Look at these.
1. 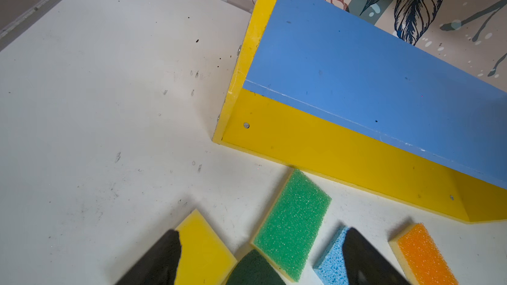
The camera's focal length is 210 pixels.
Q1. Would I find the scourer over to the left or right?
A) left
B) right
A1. B

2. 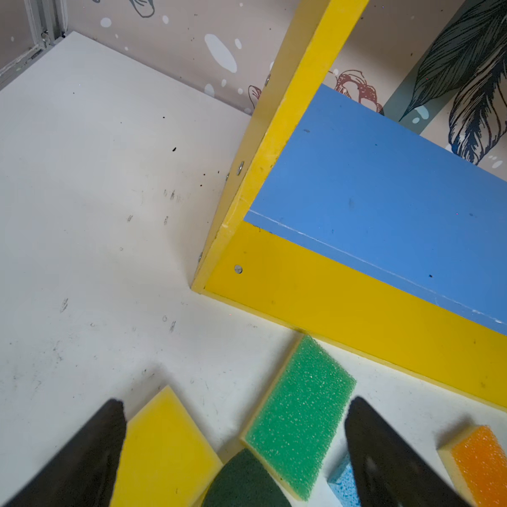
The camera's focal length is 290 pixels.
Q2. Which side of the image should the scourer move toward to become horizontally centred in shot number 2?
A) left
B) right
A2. B

